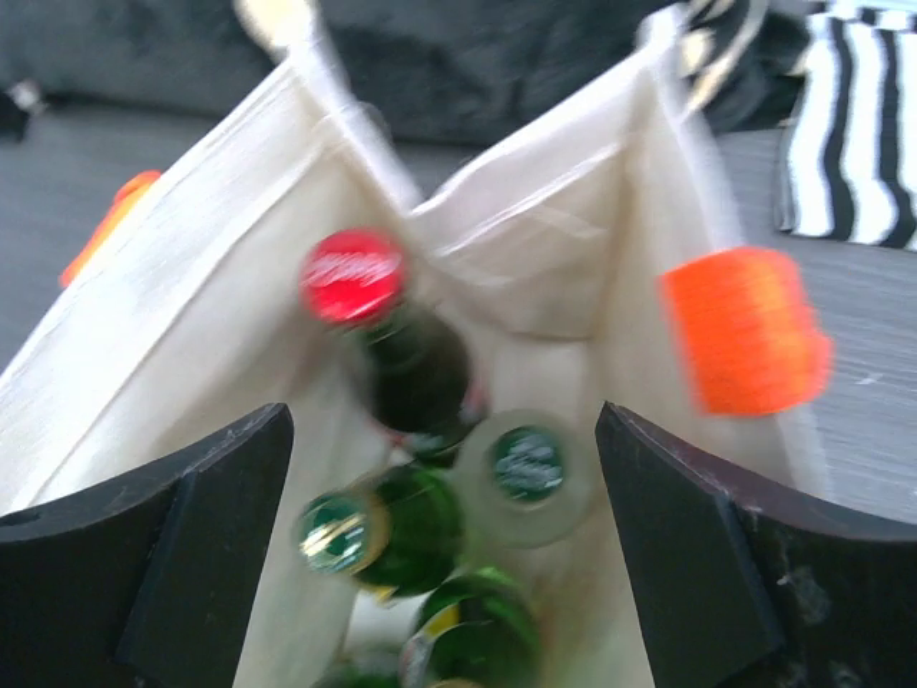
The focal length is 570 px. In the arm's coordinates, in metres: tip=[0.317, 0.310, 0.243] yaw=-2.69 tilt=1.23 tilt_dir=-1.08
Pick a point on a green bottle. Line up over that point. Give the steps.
Green bottle: pixel (476, 629)
Where the gripper would land: (470, 469)
Gap right in the image ≈ 0.000 m
Gap up in the image ≈ -0.064 m
Image right, in the arm's axes = (cos(yaw), sin(yaw)) = (cos(-2.69), sin(-2.69)) = (-0.900, -0.436)
Image up, in the arm's axes = (-sin(yaw), cos(yaw)) = (0.436, -0.900)
Move = gap right × image right + gap up × image up = 0.000 × (-0.900, -0.436) + (-0.064) × (0.436, -0.900) = (-0.028, 0.058) m
New position = tip + move = (0.317, 0.310) + (-0.028, 0.058) = (0.289, 0.368) m
Length of the move = √((-0.028)² + 0.058²) = 0.064 m
Lined up before moving (within 0.02 m)? 0.064 ≥ 0.02, so no
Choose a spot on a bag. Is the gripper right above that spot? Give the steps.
Bag: pixel (549, 204)
Where the gripper would land: (470, 469)
Gap right in the image ≈ 0.031 m
Gap up in the image ≈ 0.063 m
Image right, in the arm's axes = (cos(yaw), sin(yaw)) = (cos(-2.69), sin(-2.69)) = (-0.900, -0.436)
Image up, in the arm's axes = (-sin(yaw), cos(yaw)) = (0.436, -0.900)
Move = gap right × image right + gap up × image up = 0.031 × (-0.900, -0.436) + 0.063 × (0.436, -0.900) = (0.000, -0.070) m
New position = tip + move = (0.317, 0.310) + (0.000, -0.070) = (0.317, 0.240) m
Length of the move = √(0.000² + (-0.070)²) = 0.070 m
Lined up (within 0.02 m)? 0.070 ≥ 0.02, so no
